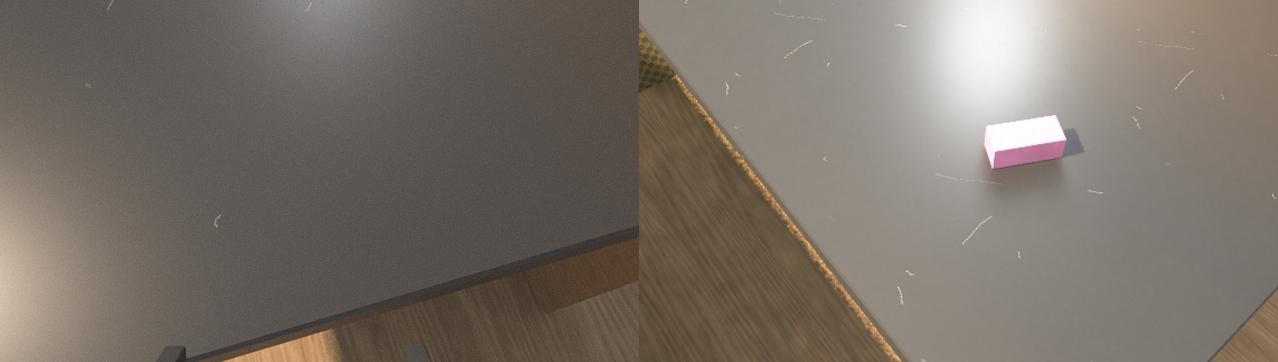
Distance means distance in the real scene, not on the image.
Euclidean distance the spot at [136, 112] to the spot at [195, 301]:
10 centimetres
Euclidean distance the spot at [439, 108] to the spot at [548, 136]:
5 centimetres
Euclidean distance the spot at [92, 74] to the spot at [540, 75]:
23 centimetres
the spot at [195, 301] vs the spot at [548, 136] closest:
the spot at [195, 301]
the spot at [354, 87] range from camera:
25 centimetres
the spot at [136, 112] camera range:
24 centimetres
